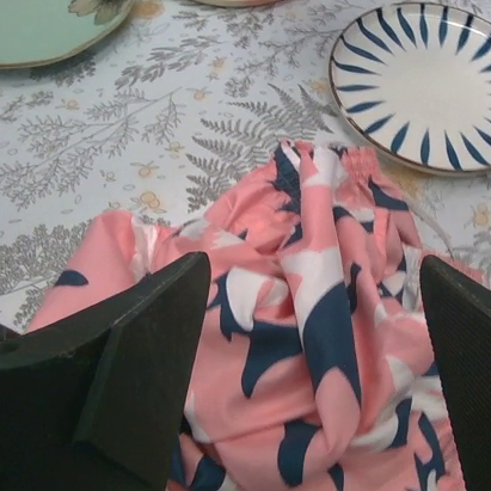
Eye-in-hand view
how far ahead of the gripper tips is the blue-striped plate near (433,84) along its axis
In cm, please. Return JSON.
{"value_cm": 29.1}
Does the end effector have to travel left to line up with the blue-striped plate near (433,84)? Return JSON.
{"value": false}
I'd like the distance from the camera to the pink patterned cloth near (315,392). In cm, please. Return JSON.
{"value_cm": 21.2}
